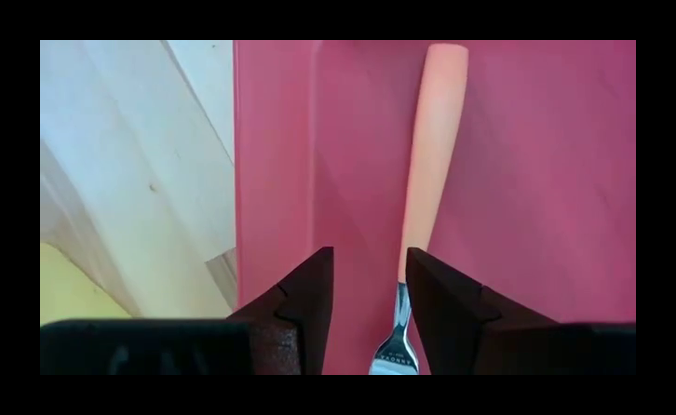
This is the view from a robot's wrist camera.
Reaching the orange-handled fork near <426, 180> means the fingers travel 27mm to the right, 21mm up and 33mm forward.
